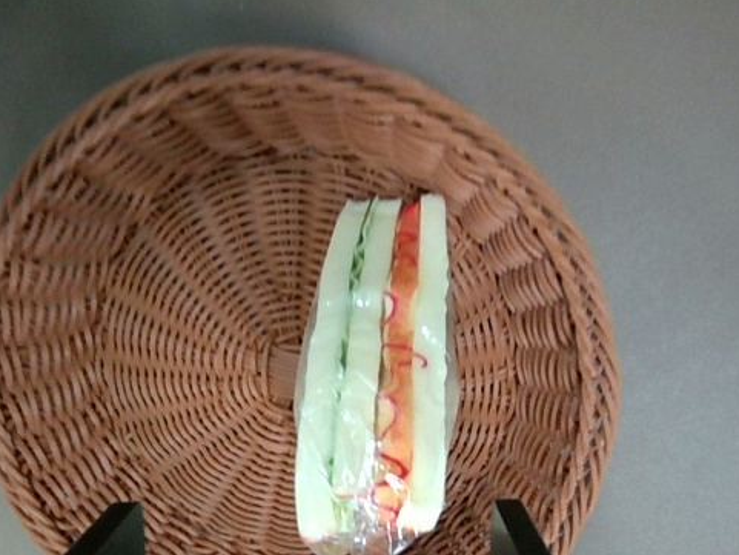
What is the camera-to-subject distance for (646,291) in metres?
0.29

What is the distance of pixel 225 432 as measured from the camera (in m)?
0.32

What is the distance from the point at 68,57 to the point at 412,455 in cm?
26.1

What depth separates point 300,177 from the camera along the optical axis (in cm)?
28.9

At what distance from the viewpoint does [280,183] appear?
0.29 meters

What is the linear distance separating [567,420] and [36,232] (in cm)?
25.1

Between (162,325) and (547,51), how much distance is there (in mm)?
232

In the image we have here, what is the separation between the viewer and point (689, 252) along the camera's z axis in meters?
0.28

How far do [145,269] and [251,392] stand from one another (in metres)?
0.08

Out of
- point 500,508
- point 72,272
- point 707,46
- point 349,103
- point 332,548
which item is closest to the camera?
point 500,508

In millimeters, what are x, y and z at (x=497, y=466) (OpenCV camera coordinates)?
(65, 96, 295)

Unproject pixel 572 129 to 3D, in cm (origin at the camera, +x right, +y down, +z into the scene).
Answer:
(9.6, -6.9, 28.2)

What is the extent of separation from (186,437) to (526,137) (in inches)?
9.14

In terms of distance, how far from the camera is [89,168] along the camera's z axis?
0.881 ft

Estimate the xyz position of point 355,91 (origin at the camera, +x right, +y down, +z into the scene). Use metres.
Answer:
(-0.005, -0.072, 0.237)

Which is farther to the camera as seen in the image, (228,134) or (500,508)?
(228,134)

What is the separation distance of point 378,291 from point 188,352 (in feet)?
0.42

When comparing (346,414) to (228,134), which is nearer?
(346,414)

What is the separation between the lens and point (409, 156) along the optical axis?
26.0 centimetres

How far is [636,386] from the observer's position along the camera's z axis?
29.5 cm

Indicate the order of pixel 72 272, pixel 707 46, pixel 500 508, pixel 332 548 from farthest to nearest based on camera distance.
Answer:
pixel 72 272, pixel 707 46, pixel 332 548, pixel 500 508

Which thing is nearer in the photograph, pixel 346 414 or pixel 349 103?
pixel 346 414

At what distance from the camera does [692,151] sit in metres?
0.28
